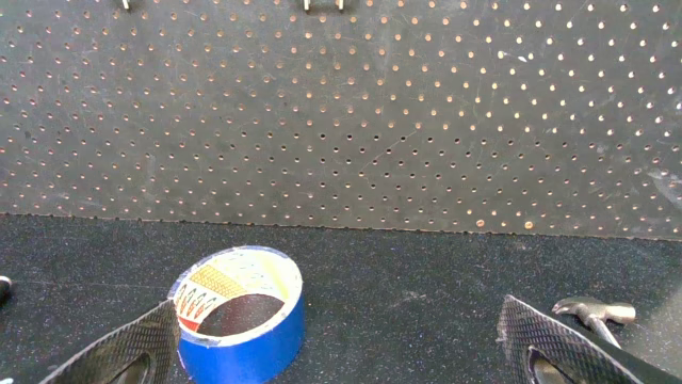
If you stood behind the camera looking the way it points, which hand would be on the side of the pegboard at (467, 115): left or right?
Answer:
right
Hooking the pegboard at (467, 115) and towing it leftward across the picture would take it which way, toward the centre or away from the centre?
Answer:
toward the centre
